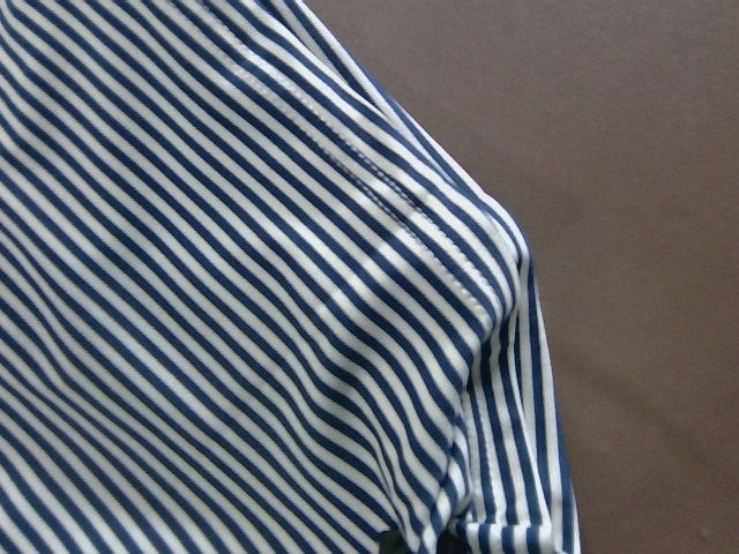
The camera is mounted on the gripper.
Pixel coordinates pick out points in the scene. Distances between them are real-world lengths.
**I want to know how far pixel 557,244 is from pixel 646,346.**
1.6 inches

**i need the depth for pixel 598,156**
6.7 inches

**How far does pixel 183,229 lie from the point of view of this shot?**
6.7 inches

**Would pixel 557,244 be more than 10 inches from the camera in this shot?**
no

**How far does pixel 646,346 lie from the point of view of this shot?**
6.4 inches

